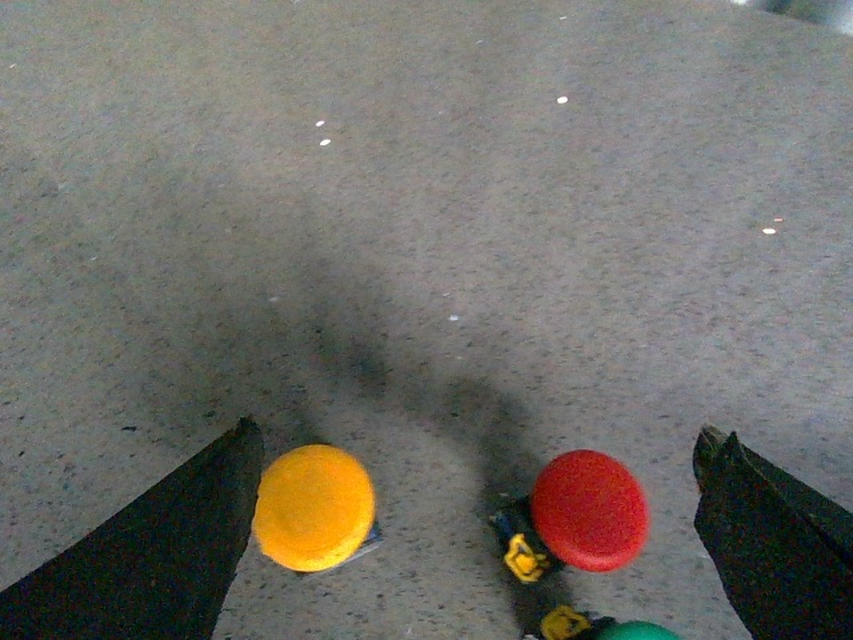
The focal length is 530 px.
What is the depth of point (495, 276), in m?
0.305
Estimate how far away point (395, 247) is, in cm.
31.1
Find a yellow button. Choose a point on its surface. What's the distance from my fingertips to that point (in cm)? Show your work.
Where the fingertips would meet: at (472, 439), depth ≈ 10.2 cm
Yellow button: at (316, 507), depth ≈ 15.8 cm
Forward = object depth − fingertip depth = 15.8 − 10.2 = 5.6 cm
Right of the fingertips ≈ -4.2 cm
Down from the fingertips ≈ 3.2 cm
Straight-line distance = √(forward² + right² + down²) = √(5.6² + (-4.2)² + 3.2²) = 7.7 cm
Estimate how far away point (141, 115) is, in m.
0.359
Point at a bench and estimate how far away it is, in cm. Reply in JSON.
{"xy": [427, 200], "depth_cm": 33.3}
